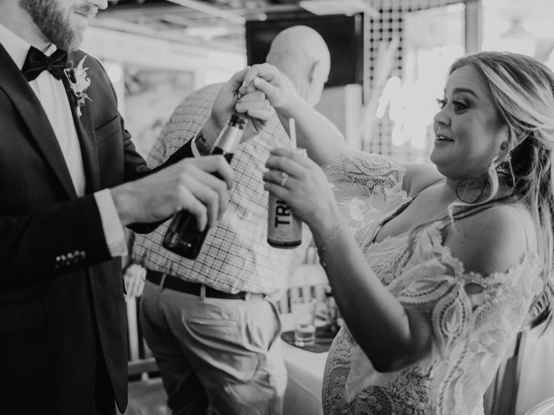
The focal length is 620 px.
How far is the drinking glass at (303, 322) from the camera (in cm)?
273.0
